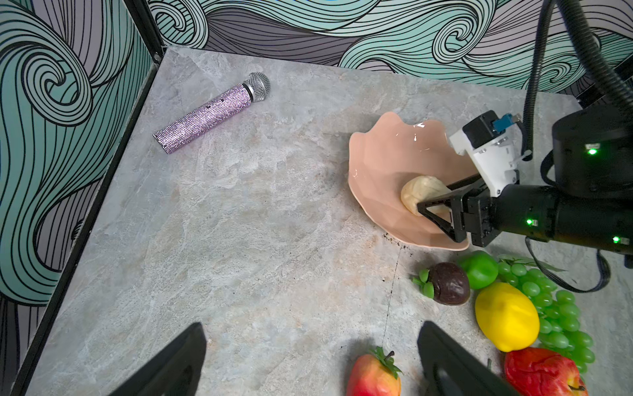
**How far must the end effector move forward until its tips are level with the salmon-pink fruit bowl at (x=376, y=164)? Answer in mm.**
352 millimeters

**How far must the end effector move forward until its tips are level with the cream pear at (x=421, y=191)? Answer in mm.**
261 millimeters

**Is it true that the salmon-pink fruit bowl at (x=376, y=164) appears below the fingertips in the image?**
No

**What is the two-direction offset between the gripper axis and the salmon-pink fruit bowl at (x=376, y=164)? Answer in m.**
Right 0.131 meters / down 0.041 meters

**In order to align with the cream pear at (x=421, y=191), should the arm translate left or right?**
Right

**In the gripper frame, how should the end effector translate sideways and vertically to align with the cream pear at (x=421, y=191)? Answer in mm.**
Right 179 millimeters / down 55 millimeters

